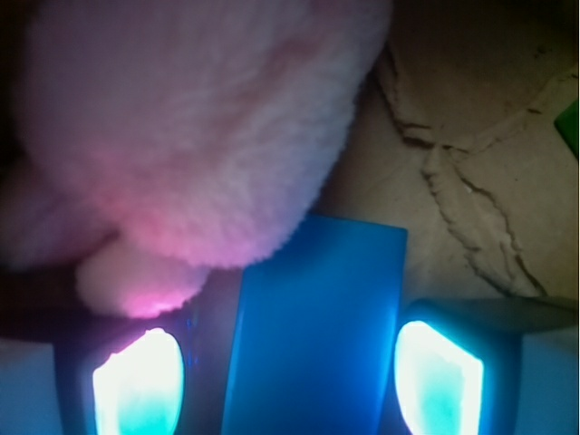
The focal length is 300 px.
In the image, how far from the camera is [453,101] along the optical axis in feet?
0.297

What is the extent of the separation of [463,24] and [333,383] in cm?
11.9

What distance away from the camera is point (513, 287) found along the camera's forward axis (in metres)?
0.085

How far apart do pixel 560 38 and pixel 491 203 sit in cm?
6.2

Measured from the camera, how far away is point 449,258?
8.8 cm

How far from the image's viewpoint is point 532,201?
8.4cm

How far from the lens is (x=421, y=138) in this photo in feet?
0.301

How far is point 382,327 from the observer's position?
0.077 meters

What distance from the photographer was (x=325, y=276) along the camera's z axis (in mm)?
77

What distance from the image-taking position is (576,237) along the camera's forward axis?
8.0cm

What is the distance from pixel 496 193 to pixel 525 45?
5.1cm

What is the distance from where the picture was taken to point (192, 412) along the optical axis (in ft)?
0.330

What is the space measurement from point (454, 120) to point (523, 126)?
0.021 meters

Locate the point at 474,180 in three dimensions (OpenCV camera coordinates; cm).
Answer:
(6.1, -1.2, 8.8)

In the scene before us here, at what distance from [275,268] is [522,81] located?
0.097 m

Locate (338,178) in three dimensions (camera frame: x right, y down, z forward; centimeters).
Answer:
(2.1, -1.4, 9.9)

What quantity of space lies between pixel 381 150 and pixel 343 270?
0.043 metres

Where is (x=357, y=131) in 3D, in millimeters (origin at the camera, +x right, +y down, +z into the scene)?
(27, -29, 98)
